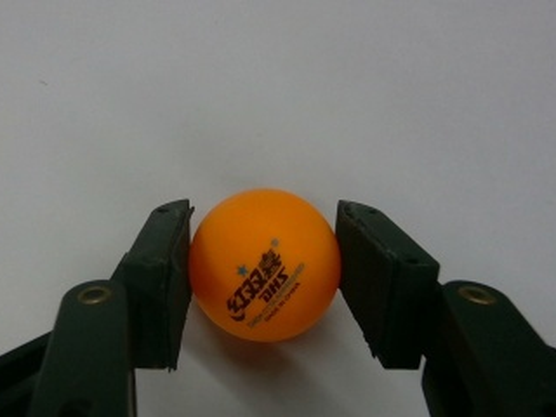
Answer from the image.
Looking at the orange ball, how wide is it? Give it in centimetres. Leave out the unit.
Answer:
3.2
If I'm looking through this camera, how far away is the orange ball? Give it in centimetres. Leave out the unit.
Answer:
7.0
